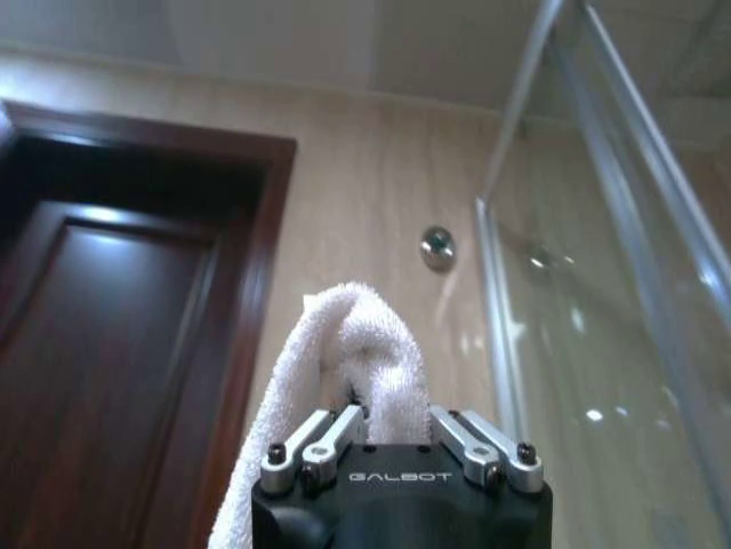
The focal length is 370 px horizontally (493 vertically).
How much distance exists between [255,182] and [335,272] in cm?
34.3

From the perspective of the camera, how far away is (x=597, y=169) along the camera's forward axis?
534mm

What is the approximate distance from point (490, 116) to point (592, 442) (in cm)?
88.2

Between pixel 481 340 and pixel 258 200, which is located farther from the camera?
pixel 258 200

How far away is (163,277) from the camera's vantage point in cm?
95.7

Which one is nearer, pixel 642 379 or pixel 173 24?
pixel 642 379

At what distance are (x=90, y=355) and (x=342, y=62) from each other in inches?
35.33

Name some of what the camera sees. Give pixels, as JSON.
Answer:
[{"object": "towel", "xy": [348, 343]}]

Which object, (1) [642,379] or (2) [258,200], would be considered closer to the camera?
(1) [642,379]

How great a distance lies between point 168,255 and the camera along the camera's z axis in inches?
38.99

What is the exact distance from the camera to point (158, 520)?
0.699 meters

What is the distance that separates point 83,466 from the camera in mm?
736

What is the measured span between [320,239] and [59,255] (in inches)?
26.81

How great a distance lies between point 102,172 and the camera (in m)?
1.036

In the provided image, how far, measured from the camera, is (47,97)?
1.084 m

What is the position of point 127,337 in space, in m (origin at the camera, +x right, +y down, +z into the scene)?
(-0.570, 0.105, 0.869)

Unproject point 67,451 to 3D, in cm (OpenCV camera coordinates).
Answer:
(-61.1, 26.3, 74.5)

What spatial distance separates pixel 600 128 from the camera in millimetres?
556
